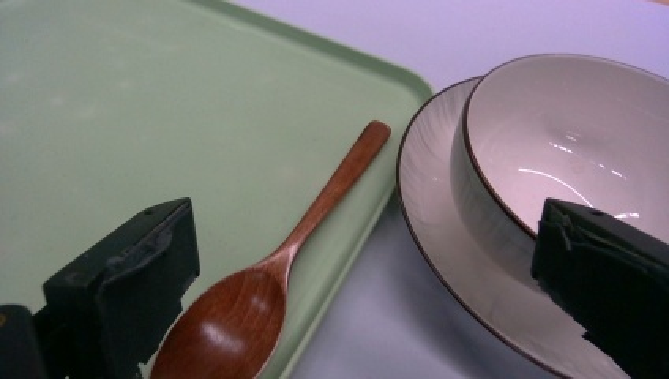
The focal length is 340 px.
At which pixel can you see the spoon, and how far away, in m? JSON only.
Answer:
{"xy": [261, 291], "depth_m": 0.149}

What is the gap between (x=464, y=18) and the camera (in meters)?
0.309

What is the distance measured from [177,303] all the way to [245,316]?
2.31 inches

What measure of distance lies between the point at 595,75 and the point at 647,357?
145mm

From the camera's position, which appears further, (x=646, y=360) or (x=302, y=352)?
(x=302, y=352)

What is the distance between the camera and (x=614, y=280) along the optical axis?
0.067 m

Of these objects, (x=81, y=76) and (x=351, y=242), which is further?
(x=81, y=76)

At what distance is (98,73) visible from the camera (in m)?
0.249

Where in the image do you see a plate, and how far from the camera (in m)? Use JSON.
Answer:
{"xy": [437, 213], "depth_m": 0.188}

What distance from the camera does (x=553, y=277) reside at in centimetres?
8.2

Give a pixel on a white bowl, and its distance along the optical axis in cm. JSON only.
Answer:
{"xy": [570, 133], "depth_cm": 16.5}

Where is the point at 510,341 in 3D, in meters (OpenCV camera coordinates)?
(0.068, 0.059, 0.132)

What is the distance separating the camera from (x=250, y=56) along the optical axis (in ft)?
0.869

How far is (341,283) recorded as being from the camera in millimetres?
174

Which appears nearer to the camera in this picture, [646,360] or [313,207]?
[646,360]

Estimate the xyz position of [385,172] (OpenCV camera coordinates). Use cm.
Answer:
(3.1, -1.0, 20.7)

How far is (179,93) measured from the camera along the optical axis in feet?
0.787

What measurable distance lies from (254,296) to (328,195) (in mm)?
69

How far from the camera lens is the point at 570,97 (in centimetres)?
16.6

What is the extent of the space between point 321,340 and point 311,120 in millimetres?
136
